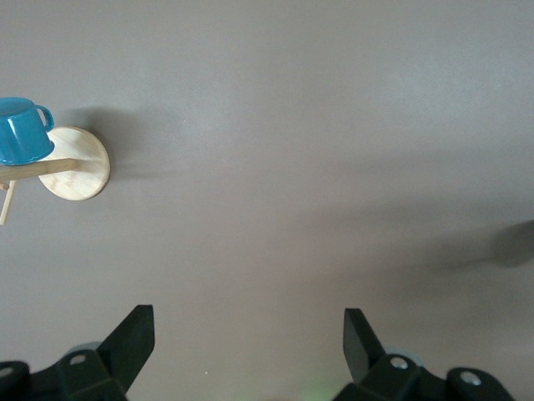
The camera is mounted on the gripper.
Is the blue cup seen at (x=25, y=142) located at the right of the gripper, in this picture?
Answer: no
